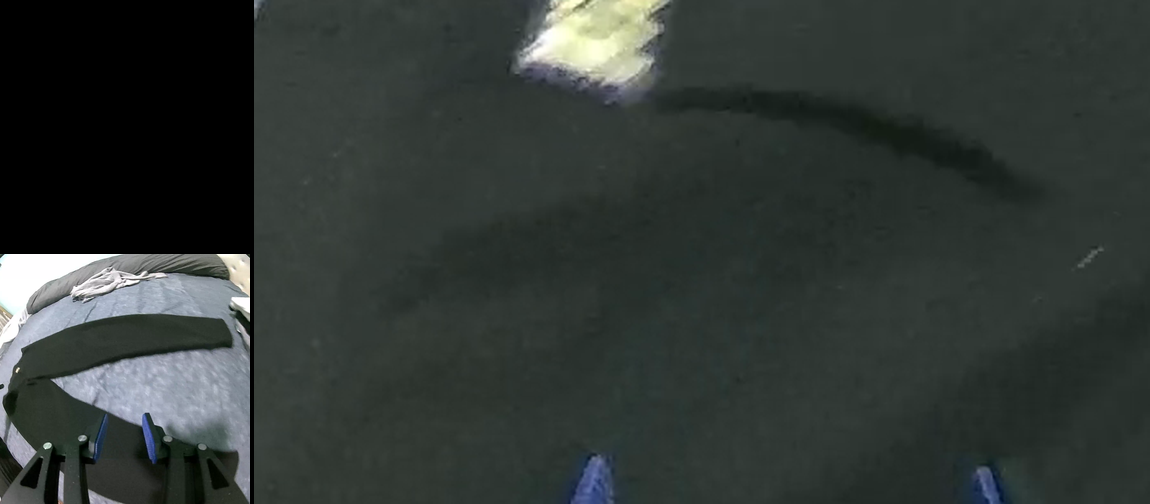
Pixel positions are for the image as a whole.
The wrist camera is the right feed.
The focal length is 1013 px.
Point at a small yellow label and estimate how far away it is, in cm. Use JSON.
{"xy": [601, 20], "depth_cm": 21.7}
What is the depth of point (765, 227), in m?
0.210
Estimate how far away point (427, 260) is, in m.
0.190
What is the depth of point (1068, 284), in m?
0.224
